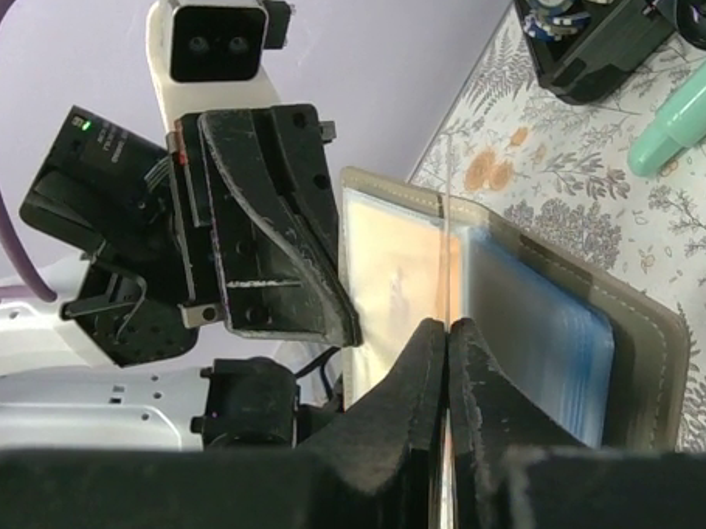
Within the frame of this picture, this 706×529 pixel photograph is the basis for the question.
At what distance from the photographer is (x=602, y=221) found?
44.4 centimetres

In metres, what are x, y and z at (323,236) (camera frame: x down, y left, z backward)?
(-0.012, 0.011, -0.279)

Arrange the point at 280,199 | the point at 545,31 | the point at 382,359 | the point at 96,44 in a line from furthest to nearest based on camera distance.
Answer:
the point at 96,44 > the point at 545,31 > the point at 280,199 > the point at 382,359

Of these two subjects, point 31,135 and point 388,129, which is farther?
point 388,129

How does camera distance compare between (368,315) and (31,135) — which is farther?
(31,135)

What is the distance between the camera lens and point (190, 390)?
0.54 meters

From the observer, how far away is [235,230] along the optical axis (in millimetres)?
307

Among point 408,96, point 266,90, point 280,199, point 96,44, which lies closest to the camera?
point 280,199

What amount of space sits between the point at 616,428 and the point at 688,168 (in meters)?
0.31

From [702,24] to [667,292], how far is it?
17.3cm

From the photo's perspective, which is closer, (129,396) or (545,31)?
(545,31)

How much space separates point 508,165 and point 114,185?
334mm

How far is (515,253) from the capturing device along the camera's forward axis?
161 millimetres

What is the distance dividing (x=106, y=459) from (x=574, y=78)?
0.49 metres

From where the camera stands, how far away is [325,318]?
26.1 cm

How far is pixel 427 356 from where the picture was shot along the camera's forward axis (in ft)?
0.37

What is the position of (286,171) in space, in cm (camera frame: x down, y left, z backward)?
(-4.1, 2.8, -30.3)

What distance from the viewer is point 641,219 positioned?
0.41 meters

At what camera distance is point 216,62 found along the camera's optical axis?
1.041ft

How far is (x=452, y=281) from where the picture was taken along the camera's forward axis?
0.19 meters

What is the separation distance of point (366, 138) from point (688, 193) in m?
0.48

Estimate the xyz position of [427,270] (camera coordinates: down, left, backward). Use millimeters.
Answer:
(2, -23, -205)
